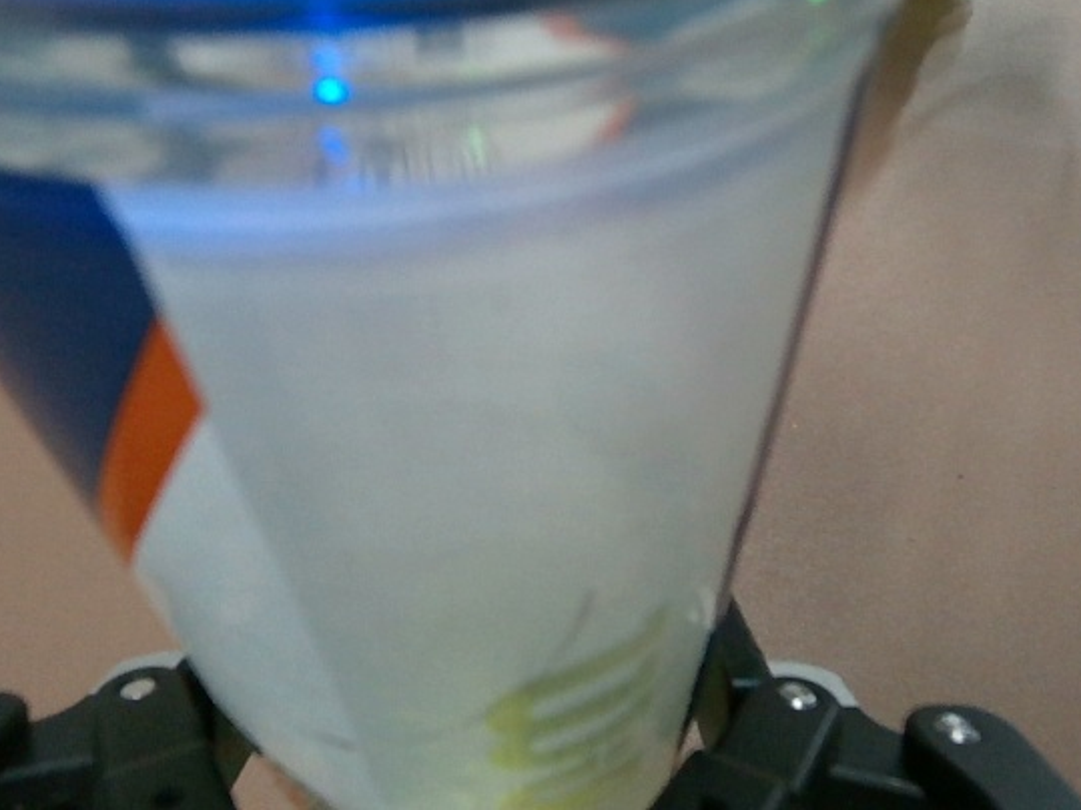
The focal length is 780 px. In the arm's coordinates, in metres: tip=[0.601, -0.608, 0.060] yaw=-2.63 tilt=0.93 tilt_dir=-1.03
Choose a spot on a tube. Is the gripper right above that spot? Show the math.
Tube: at (494, 349)
Where the gripper would land: (491, 631)
Error right in the image ≈ 0.006 m
Error up in the image ≈ 0.019 m
Image right, in the arm's axes = (cos(yaw), sin(yaw)) = (cos(-2.63), sin(-2.63)) = (-0.872, -0.490)
Image up, in the arm's axes = (-sin(yaw), cos(yaw)) = (0.490, -0.872)
Move = error right × image right + error up × image up = 0.006 × (-0.872, -0.490) + 0.019 × (0.490, -0.872) = (0.004, -0.020) m
New position = tip + move = (0.601, -0.608) + (0.004, -0.020) = (0.605, -0.628) m
Distance to move = √(0.004² + (-0.020)²) = 0.02040 m
Lined up (within 0.02 m)? 0.02040 ≥ 0.02, so no
